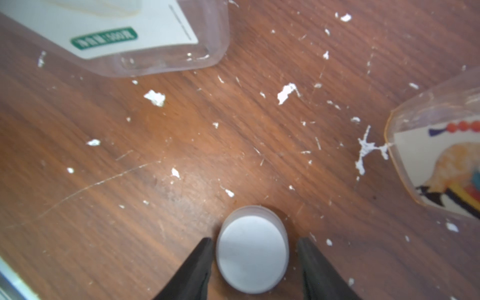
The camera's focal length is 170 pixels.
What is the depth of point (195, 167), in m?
0.109
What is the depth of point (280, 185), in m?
0.106
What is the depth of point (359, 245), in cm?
10.2
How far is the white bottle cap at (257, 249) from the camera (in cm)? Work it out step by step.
True size: about 3.9 cm
Edge pixels: (216, 249), (288, 249)
Size in pixels = 288 - 216 = 72 px
Distance from the camera = focal length * true size / size in pixels = 170 * 3.9 / 72 = 9.2 cm
